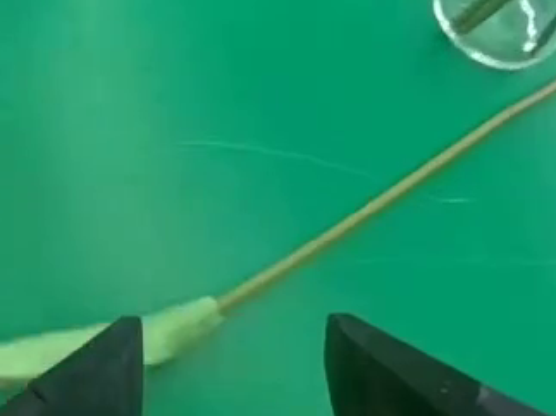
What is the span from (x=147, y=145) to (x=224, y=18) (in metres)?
0.07

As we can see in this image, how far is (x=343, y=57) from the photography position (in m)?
0.25

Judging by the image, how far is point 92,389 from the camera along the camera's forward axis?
0.224 ft

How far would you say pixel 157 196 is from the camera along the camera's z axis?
0.21 m

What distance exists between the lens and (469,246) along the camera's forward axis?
0.24 m

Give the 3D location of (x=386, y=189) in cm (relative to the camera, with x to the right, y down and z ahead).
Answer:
(4.2, -0.7, 23.6)

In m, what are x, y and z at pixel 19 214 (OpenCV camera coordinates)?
(-0.092, 0.002, 0.188)

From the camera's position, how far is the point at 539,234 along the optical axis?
0.829 ft

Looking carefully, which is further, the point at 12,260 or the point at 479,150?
the point at 479,150

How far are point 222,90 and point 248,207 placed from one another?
0.05 metres

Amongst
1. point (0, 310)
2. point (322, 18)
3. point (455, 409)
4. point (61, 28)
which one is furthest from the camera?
point (322, 18)

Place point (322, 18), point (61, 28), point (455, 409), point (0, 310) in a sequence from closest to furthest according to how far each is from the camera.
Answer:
point (455, 409), point (0, 310), point (61, 28), point (322, 18)

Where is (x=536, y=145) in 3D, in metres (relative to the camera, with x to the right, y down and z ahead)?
(0.109, -0.026, 0.267)

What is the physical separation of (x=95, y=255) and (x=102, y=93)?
6.5cm

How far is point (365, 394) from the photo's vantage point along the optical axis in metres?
0.09

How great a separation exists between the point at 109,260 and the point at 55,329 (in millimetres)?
31

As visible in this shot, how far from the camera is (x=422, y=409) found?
2.90 inches

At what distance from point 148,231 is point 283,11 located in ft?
0.38

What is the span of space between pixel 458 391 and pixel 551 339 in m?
0.18

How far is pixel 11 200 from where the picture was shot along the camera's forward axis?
0.618 feet

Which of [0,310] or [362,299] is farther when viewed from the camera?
[362,299]

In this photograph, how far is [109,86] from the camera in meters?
0.21

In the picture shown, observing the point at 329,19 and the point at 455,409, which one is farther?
the point at 329,19
